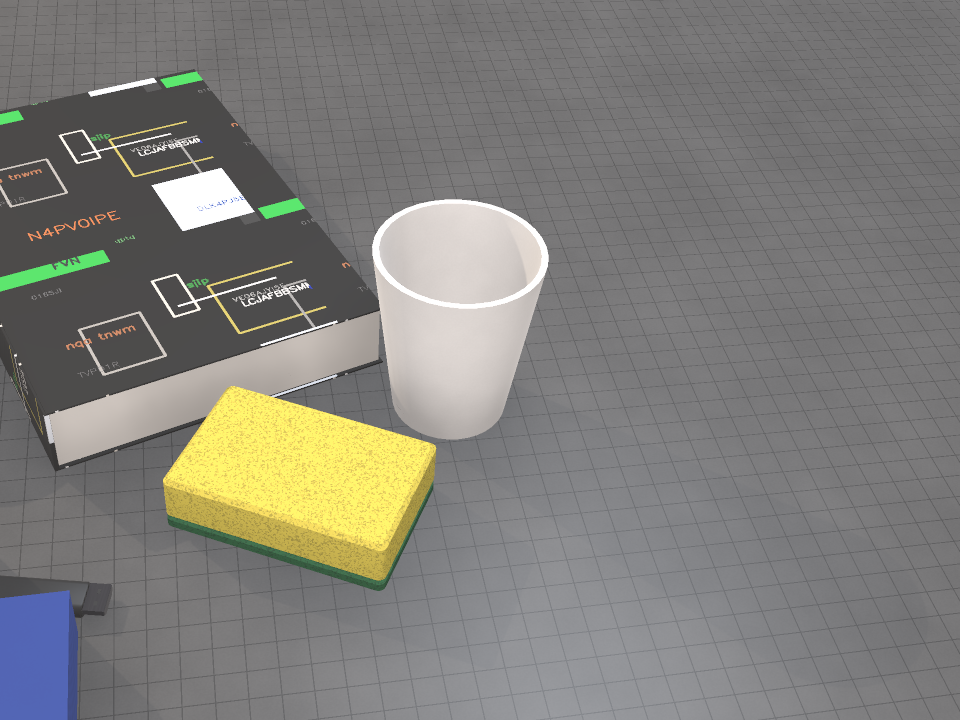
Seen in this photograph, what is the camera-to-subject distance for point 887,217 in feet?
2.635

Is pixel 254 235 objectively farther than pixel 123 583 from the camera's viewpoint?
Yes

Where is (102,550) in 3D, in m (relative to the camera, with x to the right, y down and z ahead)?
(-0.161, 0.081, 0.576)

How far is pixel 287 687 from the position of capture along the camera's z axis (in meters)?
0.533

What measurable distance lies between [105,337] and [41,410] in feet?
0.168

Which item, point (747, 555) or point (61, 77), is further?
point (61, 77)

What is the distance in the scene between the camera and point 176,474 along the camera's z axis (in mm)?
572

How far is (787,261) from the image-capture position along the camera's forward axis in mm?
764

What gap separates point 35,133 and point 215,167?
10.3 centimetres

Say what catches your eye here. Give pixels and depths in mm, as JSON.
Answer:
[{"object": "cup", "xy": [454, 341], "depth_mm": 587}]

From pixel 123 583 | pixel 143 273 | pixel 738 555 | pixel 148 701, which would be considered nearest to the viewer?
pixel 148 701

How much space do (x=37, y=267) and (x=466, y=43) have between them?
14.73 inches

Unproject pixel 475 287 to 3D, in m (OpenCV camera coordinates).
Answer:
(-0.002, -0.035, 0.650)

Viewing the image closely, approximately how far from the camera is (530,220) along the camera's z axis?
0.774 meters

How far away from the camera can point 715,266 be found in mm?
755

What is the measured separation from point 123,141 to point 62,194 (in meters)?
0.056

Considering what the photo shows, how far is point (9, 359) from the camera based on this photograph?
630 mm

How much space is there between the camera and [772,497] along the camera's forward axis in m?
0.628
